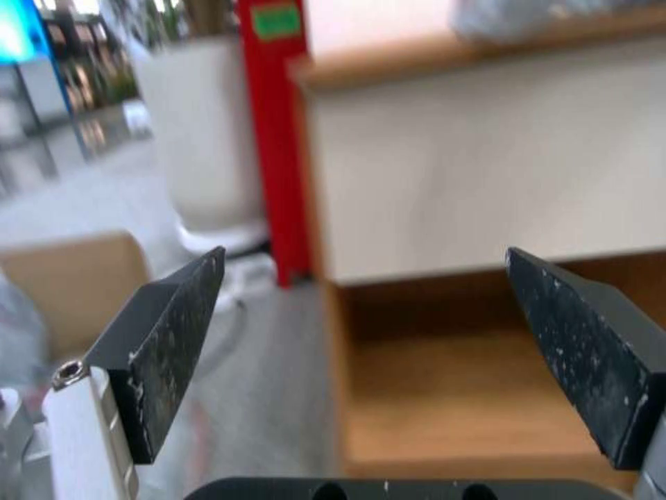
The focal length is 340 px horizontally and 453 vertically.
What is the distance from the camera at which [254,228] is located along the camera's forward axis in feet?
3.35

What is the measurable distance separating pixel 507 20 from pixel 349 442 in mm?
397

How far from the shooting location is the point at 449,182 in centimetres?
30.7

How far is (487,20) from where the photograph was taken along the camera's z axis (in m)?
0.24

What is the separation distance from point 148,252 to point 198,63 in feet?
2.09

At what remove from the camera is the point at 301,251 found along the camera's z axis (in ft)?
2.92

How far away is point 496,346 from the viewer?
55.6 centimetres

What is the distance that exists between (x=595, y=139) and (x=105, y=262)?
2.635 feet

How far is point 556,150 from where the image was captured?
11.42 inches

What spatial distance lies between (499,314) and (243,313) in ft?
1.90

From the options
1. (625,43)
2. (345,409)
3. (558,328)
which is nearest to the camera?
(558,328)

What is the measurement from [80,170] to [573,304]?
310.9 cm

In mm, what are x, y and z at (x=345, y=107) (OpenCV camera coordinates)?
(10, -92, 293)

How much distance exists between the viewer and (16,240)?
1.50 metres

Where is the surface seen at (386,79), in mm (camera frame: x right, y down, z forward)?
(43, -106, 279)

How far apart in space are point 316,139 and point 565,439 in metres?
0.42

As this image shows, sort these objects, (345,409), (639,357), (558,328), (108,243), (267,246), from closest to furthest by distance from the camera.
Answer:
1. (639,357)
2. (558,328)
3. (345,409)
4. (108,243)
5. (267,246)

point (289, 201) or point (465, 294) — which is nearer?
point (465, 294)

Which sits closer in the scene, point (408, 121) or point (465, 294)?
point (408, 121)

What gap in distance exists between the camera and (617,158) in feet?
0.95

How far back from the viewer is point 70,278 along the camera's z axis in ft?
2.26

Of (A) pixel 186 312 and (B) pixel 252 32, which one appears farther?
(B) pixel 252 32

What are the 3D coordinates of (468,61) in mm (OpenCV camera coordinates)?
(106, -112, 266)
